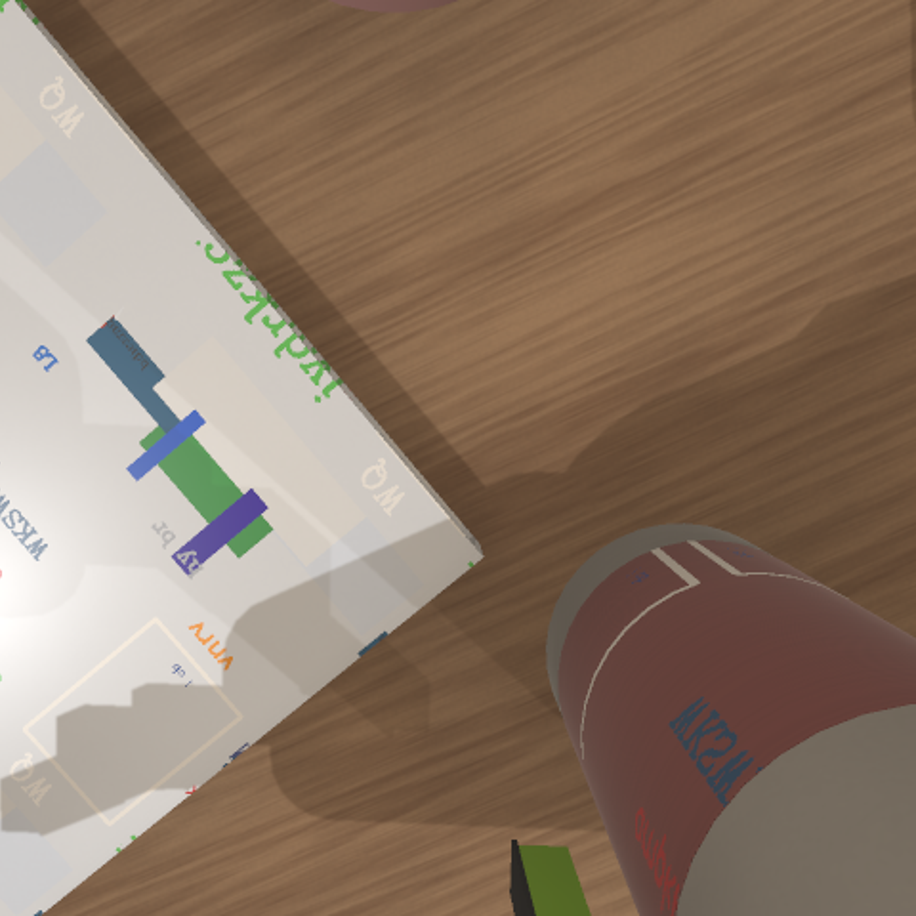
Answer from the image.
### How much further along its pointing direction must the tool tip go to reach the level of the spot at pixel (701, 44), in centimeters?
2.0 centimeters.

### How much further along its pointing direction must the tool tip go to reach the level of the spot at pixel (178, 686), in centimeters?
1.0 centimeters.

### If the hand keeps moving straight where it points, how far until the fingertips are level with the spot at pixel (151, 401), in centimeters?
1.0 centimeters.

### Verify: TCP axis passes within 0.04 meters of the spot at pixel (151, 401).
No.

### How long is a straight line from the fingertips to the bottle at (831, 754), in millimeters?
101 millimeters.

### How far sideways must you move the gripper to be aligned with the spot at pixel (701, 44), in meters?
Right by 0.072 meters.

